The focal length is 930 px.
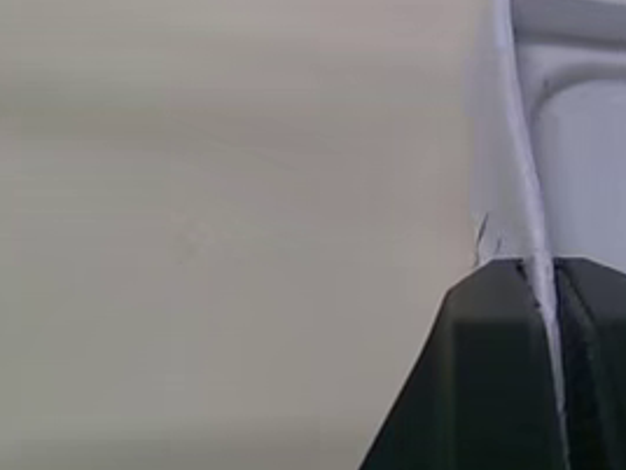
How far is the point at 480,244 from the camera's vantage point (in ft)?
0.386

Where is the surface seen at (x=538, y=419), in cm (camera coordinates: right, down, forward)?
(1.6, 1.3, 6.5)

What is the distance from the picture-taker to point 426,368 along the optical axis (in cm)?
7.4

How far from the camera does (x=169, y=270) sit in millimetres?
118

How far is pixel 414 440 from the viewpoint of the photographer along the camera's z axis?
6.7 cm

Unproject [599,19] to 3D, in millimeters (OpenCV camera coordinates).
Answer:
(37, -28, 116)

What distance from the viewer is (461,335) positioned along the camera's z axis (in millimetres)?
74

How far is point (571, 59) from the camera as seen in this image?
4.59 inches

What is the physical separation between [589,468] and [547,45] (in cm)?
6.7

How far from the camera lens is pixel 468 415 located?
0.066 meters

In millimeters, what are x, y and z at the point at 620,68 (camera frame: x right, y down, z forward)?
(41, -22, 118)

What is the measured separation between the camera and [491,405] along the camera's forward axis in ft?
0.219

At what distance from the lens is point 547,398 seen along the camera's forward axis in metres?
0.067
